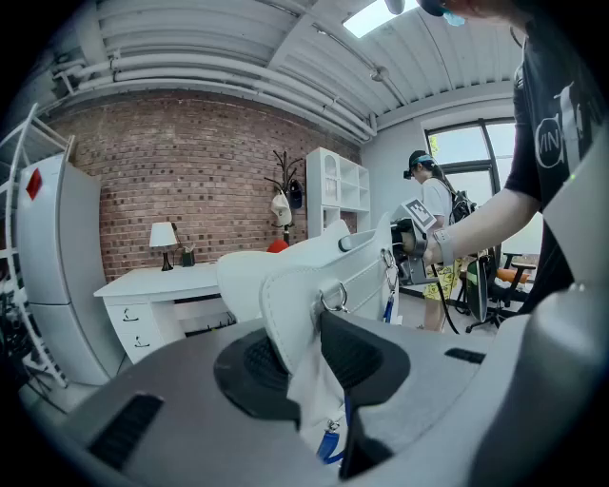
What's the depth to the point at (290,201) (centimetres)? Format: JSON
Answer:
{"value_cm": 146.8}
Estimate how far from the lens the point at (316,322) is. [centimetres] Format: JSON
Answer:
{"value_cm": 10.5}
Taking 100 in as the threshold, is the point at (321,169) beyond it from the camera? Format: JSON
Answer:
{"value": false}
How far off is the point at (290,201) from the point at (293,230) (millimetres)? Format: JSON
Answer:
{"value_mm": 364}
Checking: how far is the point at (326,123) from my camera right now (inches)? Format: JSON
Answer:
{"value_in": 67.5}
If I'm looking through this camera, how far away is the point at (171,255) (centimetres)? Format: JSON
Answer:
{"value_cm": 98.1}
